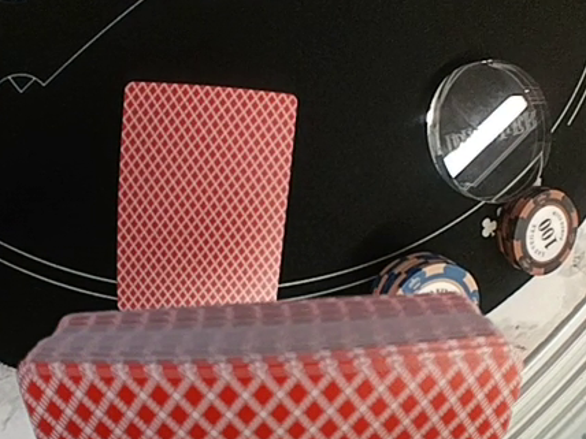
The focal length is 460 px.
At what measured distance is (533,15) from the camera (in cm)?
17.9

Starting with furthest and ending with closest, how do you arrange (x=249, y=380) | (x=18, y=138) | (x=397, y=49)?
(x=397, y=49) > (x=18, y=138) > (x=249, y=380)

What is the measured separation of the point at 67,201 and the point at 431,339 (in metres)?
0.15

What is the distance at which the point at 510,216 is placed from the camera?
0.19m

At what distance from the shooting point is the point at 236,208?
0.17m

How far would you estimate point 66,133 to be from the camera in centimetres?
15.4

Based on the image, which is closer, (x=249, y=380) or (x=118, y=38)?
(x=249, y=380)

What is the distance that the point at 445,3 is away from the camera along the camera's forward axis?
0.562 feet

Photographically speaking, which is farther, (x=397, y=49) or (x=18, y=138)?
(x=397, y=49)

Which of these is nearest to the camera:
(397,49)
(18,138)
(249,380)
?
(249,380)

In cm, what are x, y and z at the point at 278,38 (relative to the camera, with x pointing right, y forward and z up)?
(-0.5, 16.3, 6.7)

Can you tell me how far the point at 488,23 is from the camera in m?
0.18

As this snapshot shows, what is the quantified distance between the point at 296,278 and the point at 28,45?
13.8cm

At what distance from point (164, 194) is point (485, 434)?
0.14 m

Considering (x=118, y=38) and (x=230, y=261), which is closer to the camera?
(x=118, y=38)

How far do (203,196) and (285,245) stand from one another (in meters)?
0.04

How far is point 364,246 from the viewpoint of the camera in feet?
0.61

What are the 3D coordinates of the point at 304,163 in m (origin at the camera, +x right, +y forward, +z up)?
(0.004, 0.174, 0.021)

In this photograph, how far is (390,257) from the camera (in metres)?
0.19

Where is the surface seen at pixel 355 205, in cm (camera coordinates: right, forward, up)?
(2.4, 18.1, 0.5)

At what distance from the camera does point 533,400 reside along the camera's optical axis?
231 millimetres

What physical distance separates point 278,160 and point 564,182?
0.460ft

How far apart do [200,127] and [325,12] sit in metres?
0.06
